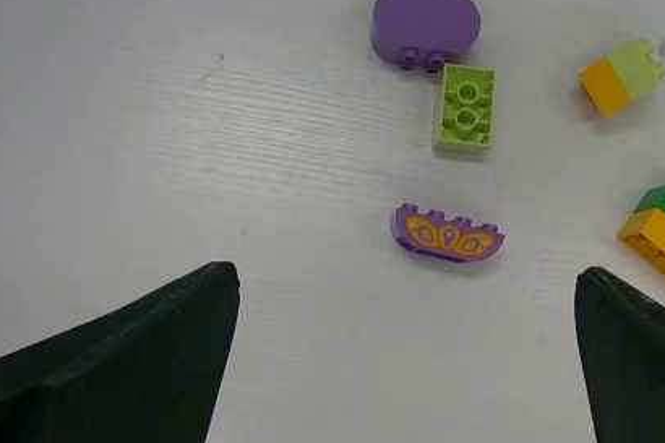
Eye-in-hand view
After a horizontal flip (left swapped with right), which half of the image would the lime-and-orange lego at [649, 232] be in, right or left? left
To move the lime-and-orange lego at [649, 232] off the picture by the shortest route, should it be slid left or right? right
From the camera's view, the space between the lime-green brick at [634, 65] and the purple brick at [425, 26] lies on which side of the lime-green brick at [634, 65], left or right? left
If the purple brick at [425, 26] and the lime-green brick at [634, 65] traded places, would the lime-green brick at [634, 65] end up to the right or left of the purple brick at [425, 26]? left
